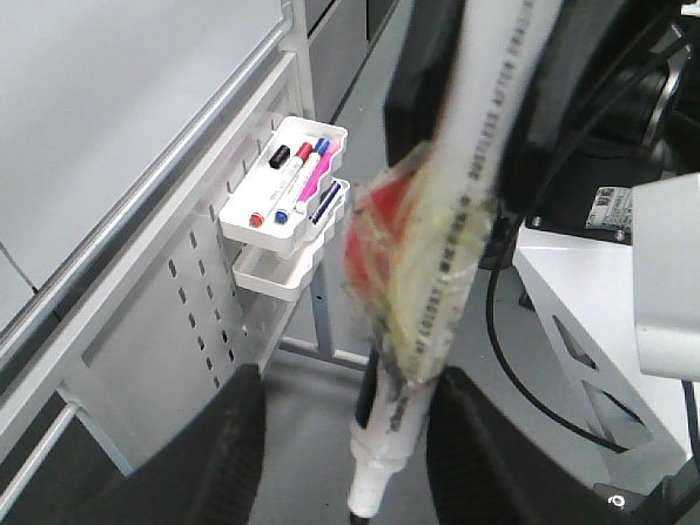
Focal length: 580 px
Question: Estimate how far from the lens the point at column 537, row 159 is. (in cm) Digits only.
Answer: 9.2

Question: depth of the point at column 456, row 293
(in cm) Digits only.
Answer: 10.6

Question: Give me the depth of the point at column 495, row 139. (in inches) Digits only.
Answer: 3.8

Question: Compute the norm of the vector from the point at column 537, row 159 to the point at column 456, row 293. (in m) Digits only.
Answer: 0.028

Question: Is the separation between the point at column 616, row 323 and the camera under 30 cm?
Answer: no

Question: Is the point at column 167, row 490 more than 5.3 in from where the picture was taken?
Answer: no

